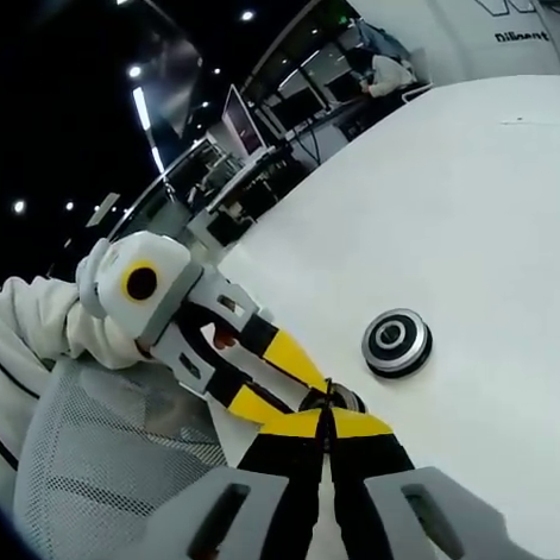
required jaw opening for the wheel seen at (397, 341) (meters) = 0.041
